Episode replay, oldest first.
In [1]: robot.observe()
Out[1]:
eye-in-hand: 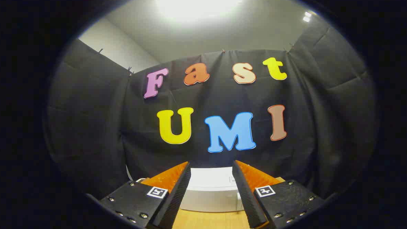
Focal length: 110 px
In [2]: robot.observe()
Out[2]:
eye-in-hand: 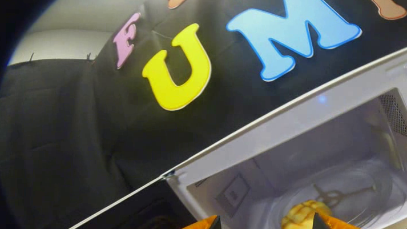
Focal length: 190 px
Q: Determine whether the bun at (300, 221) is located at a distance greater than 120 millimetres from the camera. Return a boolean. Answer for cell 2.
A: True
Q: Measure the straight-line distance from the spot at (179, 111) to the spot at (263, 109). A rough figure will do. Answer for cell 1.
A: About 606 millimetres, straight-line.
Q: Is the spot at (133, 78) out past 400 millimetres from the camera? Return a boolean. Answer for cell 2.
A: True
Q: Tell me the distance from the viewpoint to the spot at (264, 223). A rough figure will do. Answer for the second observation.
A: Around 255 millimetres.
